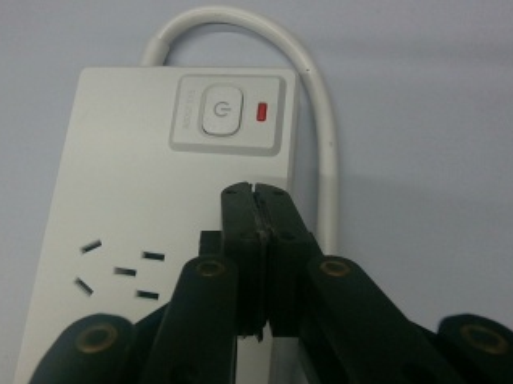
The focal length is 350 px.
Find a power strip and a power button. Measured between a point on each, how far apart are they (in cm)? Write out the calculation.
Power strip: pixel (181, 131), depth ≈ 12.2 cm
Power button: pixel (221, 115), depth ≈ 12.0 cm
Gap in the image plane ≈ 1.5 cm
Depth gap = 12.2 - 12.0 = 0.2 cm
Straight-line distance = sqrt(gap in the image plane^2 + depth gap^2) = sqrt(1.5^2 + 0.2^2) = 1.5 cm
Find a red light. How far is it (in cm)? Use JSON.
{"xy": [262, 108], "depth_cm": 11.7}
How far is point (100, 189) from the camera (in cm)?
12.5
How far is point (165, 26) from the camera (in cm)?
15.2
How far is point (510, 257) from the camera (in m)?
0.118
